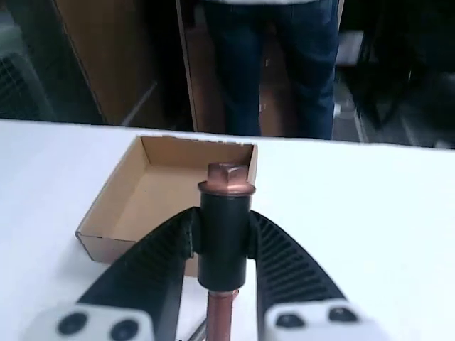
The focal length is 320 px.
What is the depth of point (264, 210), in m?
0.38
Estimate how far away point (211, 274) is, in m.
0.13
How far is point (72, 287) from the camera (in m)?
0.31
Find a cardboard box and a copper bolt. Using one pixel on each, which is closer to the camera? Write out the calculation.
Cardboard box: pixel (151, 186), depth: about 41.8 cm
Copper bolt: pixel (226, 177), depth: about 12.6 cm
Compare the depths: 12.6 < 41.8
Answer: copper bolt
